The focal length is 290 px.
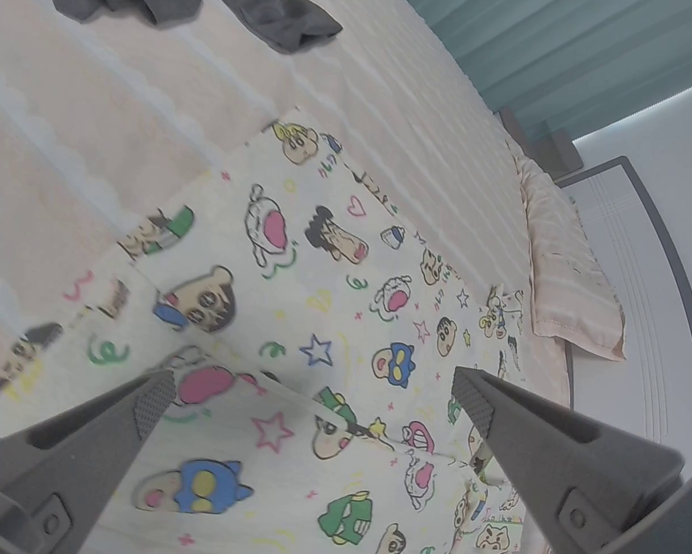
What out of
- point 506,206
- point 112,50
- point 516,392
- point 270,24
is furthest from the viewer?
point 506,206

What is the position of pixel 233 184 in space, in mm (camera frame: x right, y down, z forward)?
(-77, -63, 185)

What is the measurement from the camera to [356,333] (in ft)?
0.798

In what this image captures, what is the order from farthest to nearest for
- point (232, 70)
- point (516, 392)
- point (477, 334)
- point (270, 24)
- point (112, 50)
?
1. point (477, 334)
2. point (270, 24)
3. point (232, 70)
4. point (112, 50)
5. point (516, 392)

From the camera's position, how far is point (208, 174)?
175 mm

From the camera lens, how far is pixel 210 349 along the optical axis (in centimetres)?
15.1

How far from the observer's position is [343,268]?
24.5 cm

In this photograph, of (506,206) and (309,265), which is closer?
(309,265)

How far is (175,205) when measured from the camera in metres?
0.157

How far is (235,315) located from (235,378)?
0.037 m

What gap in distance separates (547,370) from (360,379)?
694 mm

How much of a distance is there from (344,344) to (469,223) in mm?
347

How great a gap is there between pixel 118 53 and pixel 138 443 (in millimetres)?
245

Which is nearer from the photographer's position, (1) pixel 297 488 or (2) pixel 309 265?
(1) pixel 297 488

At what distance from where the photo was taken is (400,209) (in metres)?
0.331

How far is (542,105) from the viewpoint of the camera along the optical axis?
124.2 centimetres

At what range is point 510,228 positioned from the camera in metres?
0.664

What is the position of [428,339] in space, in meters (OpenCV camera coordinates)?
(0.088, 0.067, 0.314)

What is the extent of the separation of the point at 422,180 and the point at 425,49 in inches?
22.08

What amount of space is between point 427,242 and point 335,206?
150 millimetres

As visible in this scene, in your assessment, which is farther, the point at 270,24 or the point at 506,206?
the point at 506,206

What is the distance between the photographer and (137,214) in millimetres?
142

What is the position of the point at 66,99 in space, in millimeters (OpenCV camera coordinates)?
(-172, -104, 111)
